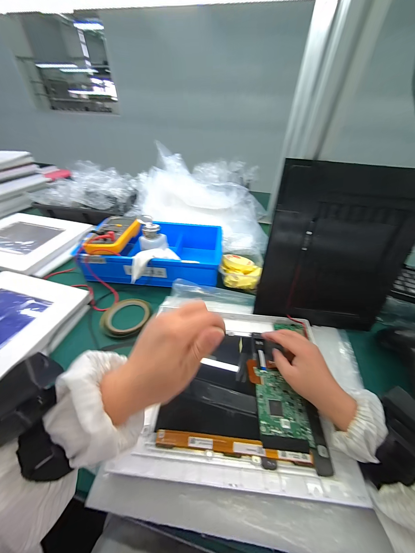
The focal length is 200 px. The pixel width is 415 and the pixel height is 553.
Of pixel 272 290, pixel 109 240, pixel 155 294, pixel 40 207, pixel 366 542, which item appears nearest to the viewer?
pixel 366 542

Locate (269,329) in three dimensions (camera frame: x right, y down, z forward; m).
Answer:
(0.127, 0.107, 0.402)

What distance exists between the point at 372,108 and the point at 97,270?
33.02 inches

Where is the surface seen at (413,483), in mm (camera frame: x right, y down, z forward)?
(212, 213, 204)

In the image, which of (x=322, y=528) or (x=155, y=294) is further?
(x=155, y=294)

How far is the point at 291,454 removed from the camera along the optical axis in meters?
0.254

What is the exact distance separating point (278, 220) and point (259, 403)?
290 mm

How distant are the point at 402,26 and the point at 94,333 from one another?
0.939 metres

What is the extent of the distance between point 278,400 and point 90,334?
1.179 ft

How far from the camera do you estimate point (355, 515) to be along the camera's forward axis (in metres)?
0.219

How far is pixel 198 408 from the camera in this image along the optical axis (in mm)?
888

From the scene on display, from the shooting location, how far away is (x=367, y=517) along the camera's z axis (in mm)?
216

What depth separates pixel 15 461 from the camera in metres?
0.149

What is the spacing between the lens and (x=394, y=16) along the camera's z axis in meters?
0.441

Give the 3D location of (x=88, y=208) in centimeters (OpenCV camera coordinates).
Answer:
(-43.4, -24.9, 72.1)

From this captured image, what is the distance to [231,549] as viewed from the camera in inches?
8.20

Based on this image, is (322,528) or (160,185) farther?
(160,185)

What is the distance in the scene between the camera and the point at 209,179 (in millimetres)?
886

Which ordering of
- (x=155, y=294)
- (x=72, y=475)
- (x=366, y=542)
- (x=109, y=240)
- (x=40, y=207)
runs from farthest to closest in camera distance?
(x=40, y=207) → (x=155, y=294) → (x=109, y=240) → (x=366, y=542) → (x=72, y=475)

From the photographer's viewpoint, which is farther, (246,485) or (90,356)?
(246,485)

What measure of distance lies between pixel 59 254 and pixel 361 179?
713mm

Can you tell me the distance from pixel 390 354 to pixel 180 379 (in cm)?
43.3

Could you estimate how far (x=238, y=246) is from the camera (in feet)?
2.046
